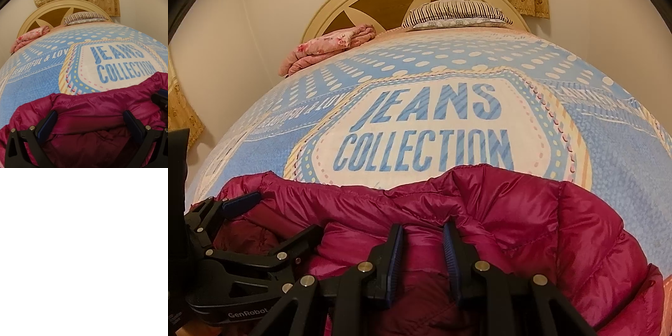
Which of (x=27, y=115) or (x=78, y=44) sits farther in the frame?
(x=78, y=44)

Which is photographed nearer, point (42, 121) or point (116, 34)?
point (42, 121)

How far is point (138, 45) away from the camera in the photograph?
0.23 metres

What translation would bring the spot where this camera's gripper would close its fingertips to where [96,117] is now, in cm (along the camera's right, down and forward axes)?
(0.7, 0.1, -3.4)

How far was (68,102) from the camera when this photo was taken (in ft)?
0.34

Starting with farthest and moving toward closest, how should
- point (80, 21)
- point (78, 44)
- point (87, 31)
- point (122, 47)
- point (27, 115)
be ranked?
point (80, 21)
point (87, 31)
point (78, 44)
point (122, 47)
point (27, 115)

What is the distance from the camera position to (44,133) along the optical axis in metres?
0.07

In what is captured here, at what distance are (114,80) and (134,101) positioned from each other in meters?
0.06

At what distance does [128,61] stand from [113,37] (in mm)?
207

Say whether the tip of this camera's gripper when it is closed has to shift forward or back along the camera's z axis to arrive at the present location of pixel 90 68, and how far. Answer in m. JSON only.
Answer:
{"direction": "forward", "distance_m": 0.045}

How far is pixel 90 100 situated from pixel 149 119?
0.310ft

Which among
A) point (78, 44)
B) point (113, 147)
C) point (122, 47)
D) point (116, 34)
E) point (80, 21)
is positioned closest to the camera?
point (113, 147)

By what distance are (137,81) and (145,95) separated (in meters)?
0.04

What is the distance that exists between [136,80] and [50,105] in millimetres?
169

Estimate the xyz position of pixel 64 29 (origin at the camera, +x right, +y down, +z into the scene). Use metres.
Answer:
(-0.208, -0.561, 0.654)

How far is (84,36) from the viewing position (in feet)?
1.12

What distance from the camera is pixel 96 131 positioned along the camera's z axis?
0.08 m

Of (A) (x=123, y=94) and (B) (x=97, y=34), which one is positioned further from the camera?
(B) (x=97, y=34)

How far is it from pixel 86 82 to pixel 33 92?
0.414ft

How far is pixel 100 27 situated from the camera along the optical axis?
50.8 cm

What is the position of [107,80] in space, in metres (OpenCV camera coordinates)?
(0.045, -0.006, 0.148)

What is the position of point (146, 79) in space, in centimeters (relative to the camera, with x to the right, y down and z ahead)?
(13.4, -1.2, 13.1)

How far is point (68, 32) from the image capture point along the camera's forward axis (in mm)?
485

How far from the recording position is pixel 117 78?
0.15 m

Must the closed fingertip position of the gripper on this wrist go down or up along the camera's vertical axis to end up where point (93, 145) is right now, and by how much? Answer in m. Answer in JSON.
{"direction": "down", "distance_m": 0.027}

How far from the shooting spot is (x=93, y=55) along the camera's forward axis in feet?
0.69

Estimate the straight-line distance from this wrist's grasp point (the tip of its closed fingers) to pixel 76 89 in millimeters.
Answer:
42
